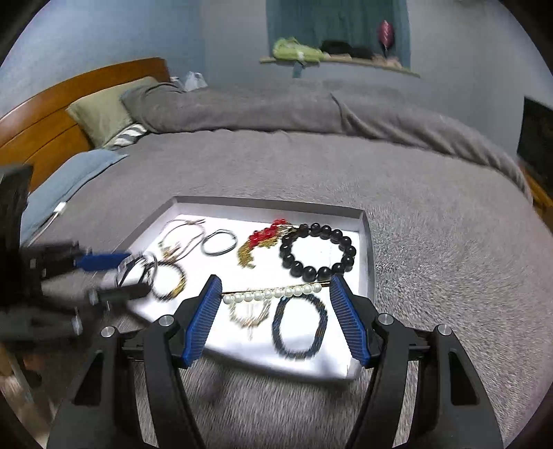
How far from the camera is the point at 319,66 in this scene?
1.62m

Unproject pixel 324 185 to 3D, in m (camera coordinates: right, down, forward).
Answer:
(0.088, -0.071, 0.360)

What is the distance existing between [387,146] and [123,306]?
0.67 metres

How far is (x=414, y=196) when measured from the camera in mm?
316

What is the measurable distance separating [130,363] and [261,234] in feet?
0.72

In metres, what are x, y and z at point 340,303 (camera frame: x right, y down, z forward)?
(0.034, 0.039, 0.099)

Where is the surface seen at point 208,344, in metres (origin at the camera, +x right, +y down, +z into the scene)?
(-0.059, 0.107, 0.165)

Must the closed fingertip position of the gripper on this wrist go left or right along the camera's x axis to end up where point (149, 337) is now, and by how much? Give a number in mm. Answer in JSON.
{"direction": "left", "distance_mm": 49}

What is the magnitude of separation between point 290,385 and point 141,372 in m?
0.14

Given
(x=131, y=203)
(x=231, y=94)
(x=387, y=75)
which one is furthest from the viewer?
(x=387, y=75)

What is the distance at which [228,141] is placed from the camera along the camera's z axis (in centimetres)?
61.1

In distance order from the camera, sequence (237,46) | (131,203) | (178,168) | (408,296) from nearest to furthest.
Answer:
(408,296), (131,203), (178,168), (237,46)

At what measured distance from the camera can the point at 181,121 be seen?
783 mm

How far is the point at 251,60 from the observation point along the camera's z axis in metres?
1.72

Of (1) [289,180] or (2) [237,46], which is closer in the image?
(1) [289,180]

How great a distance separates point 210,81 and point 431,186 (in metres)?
2.48

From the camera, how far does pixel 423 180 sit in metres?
0.35

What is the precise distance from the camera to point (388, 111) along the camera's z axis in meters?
0.52

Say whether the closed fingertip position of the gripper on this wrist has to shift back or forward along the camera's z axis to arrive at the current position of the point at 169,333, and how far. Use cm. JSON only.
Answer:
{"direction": "back", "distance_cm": 6.1}

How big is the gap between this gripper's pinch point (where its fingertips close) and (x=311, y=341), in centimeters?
7.4

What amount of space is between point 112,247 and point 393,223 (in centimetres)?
44.0

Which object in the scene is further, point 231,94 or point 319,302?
point 231,94

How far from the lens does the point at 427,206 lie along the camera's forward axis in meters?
0.29

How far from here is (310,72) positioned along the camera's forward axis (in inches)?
66.48

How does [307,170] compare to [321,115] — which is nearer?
[307,170]

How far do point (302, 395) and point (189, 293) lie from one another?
0.15 meters

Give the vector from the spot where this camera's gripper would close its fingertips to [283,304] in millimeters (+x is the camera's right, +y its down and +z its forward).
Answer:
(8, 37, 62)
